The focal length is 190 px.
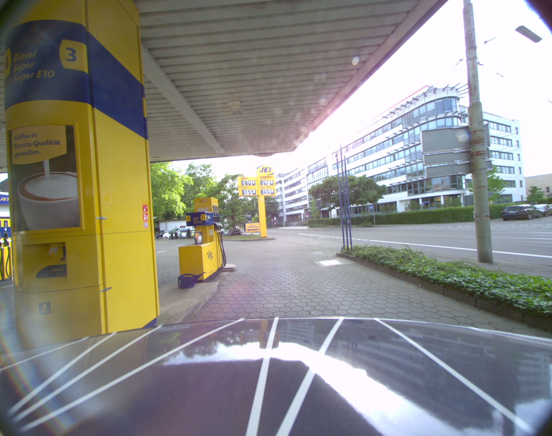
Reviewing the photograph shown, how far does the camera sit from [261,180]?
20.9 m

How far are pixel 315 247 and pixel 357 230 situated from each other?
47.7ft

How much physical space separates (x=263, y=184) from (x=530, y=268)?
18.5 metres

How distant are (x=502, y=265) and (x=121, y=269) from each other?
32.4 feet

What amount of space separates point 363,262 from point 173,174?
37.4 meters

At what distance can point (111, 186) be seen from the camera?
2.19 m

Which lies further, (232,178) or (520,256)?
(232,178)

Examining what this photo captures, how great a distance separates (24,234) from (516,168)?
2863 inches

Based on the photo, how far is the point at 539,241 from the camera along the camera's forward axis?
9.69m

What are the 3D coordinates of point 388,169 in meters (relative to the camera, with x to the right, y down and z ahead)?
(22.22, -10.00, 38.57)

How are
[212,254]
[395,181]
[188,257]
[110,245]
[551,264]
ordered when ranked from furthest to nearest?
[395,181] > [551,264] > [212,254] > [188,257] > [110,245]

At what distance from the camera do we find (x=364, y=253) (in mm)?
7373

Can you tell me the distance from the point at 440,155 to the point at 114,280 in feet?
28.3

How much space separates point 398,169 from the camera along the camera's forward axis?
120 ft

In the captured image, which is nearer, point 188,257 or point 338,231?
point 188,257

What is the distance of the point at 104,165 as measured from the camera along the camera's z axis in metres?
2.13

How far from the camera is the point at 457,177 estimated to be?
627cm

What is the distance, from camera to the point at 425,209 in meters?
31.7

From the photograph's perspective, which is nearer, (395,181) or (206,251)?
(206,251)

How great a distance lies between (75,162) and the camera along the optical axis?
72.2 inches

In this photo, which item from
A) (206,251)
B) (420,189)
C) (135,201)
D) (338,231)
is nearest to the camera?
(135,201)

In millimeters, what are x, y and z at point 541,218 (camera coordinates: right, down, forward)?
(29351, -203, 21480)

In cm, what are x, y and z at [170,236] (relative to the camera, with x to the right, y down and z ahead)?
(-1509, 229, 2738)
